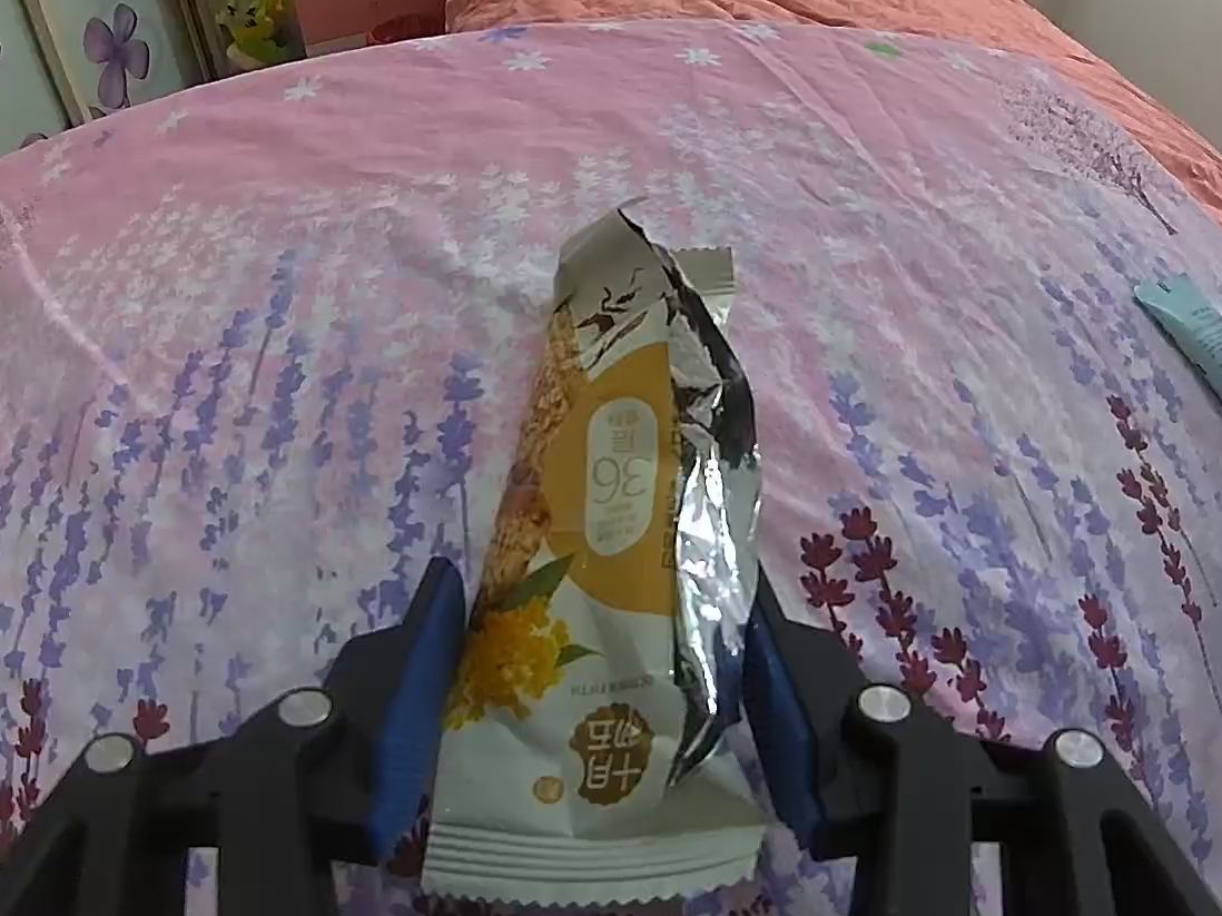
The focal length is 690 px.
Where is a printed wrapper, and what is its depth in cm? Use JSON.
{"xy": [588, 778], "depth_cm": 8.2}
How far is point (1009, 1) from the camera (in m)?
1.27
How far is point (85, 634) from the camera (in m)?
0.12
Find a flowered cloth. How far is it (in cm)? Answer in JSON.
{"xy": [143, 416], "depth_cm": 15.6}
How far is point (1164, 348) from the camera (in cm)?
16.8
